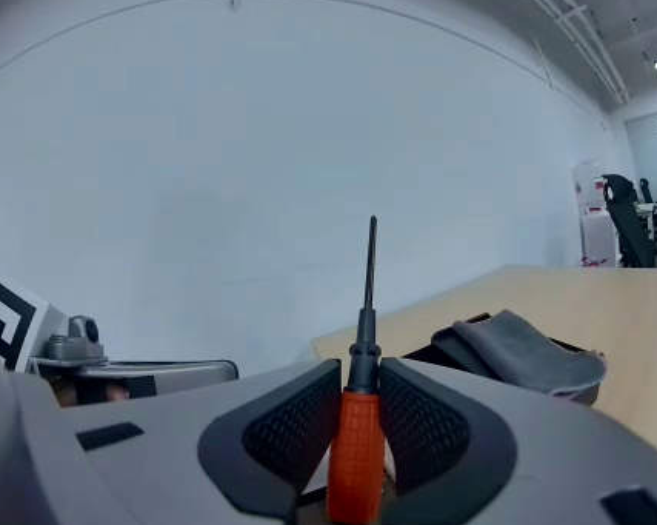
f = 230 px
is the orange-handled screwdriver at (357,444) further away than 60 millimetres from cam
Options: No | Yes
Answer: Yes
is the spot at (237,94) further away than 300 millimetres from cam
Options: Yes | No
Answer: Yes
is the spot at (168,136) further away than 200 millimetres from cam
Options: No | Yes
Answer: Yes
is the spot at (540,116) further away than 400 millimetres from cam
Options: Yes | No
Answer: Yes
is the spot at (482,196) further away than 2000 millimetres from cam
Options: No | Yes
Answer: No
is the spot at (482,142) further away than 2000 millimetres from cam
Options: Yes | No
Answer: No
